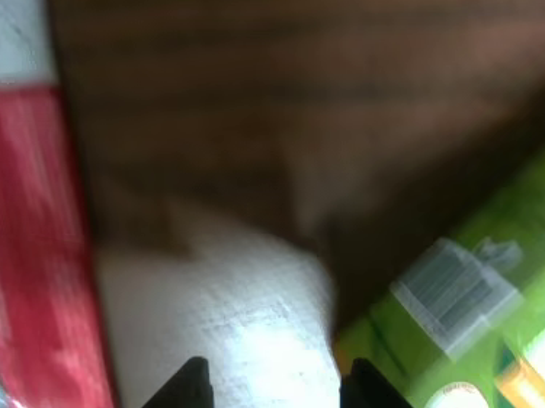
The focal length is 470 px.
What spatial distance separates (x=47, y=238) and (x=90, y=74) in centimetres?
3.9

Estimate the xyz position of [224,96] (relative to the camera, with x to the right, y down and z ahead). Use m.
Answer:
(-0.012, -0.026, 0.114)

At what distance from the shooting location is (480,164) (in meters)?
0.12

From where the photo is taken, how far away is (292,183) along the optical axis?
0.12 meters

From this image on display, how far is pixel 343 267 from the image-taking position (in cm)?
12.6

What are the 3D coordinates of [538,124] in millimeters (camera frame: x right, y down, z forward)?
(69, -21, 122)

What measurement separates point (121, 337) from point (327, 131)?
7.6 centimetres

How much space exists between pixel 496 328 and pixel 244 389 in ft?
0.23

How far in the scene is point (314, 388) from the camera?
0.437ft

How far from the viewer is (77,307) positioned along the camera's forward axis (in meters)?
0.11

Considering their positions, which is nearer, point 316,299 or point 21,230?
point 21,230

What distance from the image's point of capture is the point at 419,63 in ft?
0.38

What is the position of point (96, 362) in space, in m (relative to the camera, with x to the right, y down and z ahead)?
(-0.043, 0.039, 0.115)

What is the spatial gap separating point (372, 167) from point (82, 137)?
7.2cm

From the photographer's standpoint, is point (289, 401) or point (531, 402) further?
point (289, 401)

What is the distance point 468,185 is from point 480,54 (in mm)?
33

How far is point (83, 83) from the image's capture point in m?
0.11

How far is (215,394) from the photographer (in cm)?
13.1

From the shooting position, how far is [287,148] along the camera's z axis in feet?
0.39

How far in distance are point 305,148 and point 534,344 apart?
0.217ft
